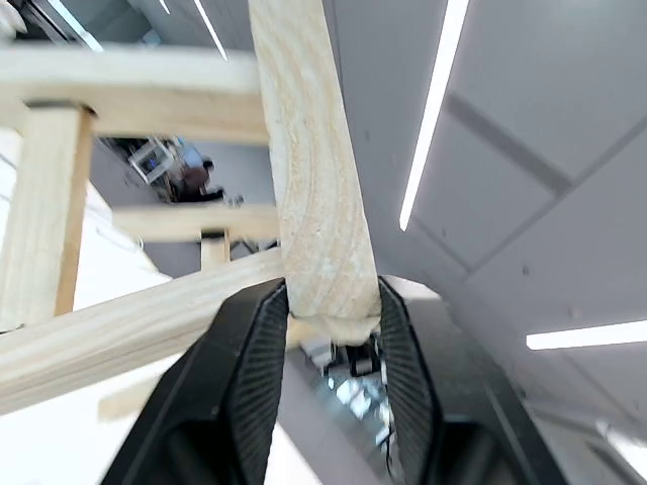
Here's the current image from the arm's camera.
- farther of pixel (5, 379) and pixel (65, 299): pixel (65, 299)
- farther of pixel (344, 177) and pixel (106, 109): pixel (106, 109)
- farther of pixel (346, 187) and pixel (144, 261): pixel (144, 261)
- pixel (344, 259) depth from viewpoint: 9.7 cm
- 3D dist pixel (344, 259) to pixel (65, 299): 10.8 cm
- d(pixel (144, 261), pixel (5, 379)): 79.0 cm
